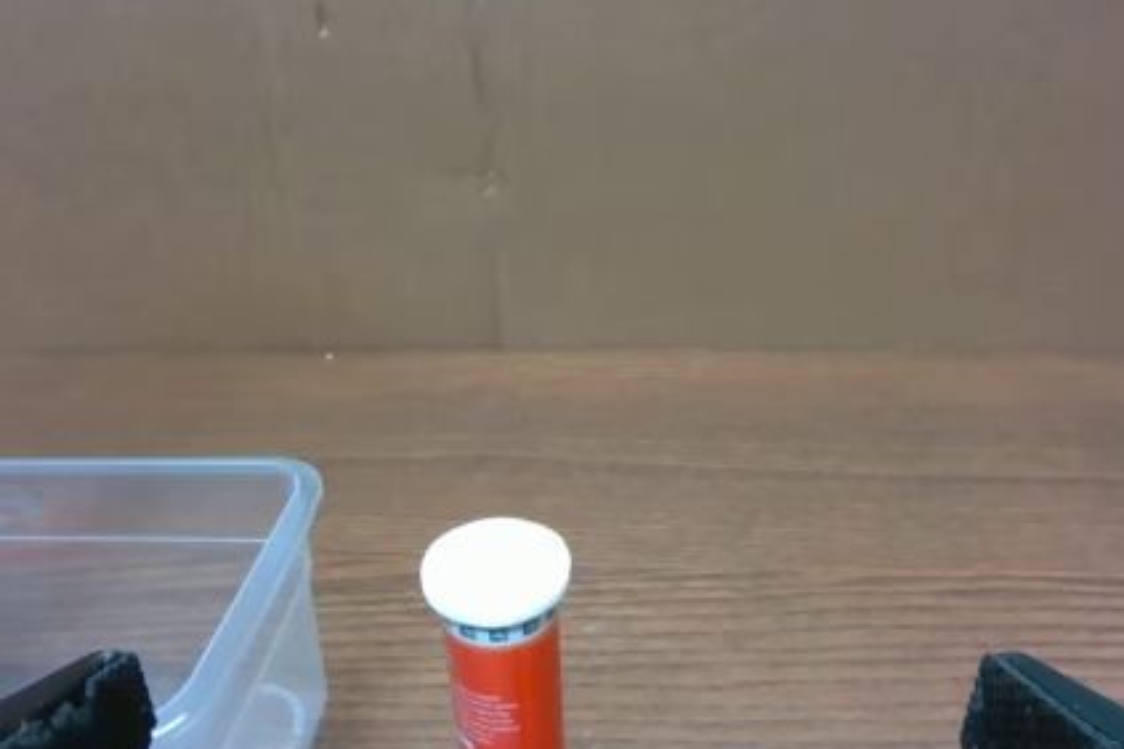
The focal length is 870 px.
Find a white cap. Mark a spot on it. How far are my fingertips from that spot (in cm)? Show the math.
Where the fingertips would meet: at (542, 703), depth ≈ 9.5 cm
White cap: at (495, 564), depth ≈ 19.9 cm
Ahead = object depth - fingertip depth = 19.9 - 9.5 = 10.4 cm
Right of the fingertips ≈ -1.1 cm
Down from the fingertips ≈ 0.6 cm
Distance = sqrt(ahead^2 + right^2 + down^2) = sqrt(10.4^2 + (-1.1)^2 + 0.6^2) = 10.5 cm
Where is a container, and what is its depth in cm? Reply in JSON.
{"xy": [49, 561], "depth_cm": 34.6}
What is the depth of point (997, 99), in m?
0.532
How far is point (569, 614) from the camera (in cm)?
38.2
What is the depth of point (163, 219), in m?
0.623
